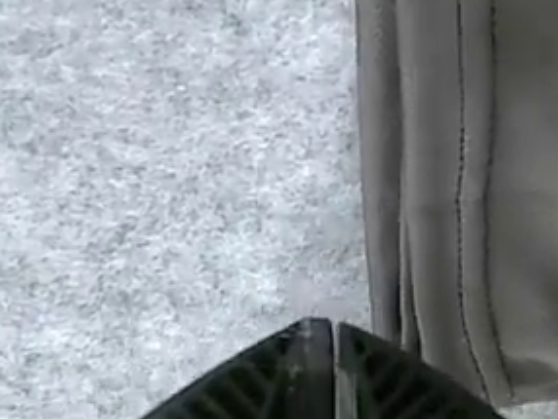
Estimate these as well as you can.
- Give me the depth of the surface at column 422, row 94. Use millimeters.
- approximately 177 mm
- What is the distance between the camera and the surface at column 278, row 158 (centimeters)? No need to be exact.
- approximately 19 cm
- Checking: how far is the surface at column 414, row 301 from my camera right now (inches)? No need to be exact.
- approximately 8 in
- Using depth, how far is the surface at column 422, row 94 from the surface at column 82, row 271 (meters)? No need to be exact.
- approximately 0.09 m
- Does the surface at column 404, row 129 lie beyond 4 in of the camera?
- yes
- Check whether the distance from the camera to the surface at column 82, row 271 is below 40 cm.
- yes
